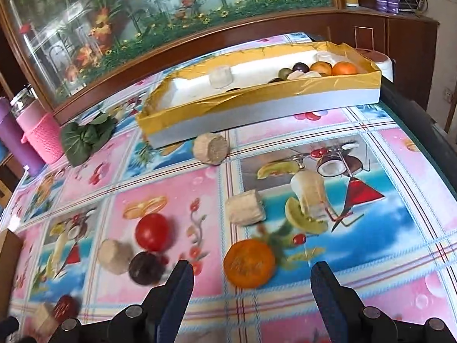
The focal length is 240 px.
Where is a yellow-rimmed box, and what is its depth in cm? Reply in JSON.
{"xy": [170, 118], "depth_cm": 23.6}
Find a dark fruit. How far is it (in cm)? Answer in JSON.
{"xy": [146, 270], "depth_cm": 15.5}
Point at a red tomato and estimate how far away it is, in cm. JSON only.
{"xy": [153, 231], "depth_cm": 16.7}
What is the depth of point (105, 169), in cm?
28.6
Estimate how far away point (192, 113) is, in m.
0.234
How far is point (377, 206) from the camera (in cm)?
16.0
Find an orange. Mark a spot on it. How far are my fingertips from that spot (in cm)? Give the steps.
Where the fingertips would meet: pixel (253, 267), depth ≈ 12.9 cm
Orange: pixel (249, 264), depth ≈ 13.1 cm
Ahead = object depth - fingertip depth = 13.1 - 12.9 = 0.2 cm
Right of the fingertips ≈ -0.2 cm
Down from the fingertips ≈ -0.1 cm
Total distance = √(ahead² + right² + down²) = √(0.2² + (-0.2)² + (-0.1)²) = 0.3 cm
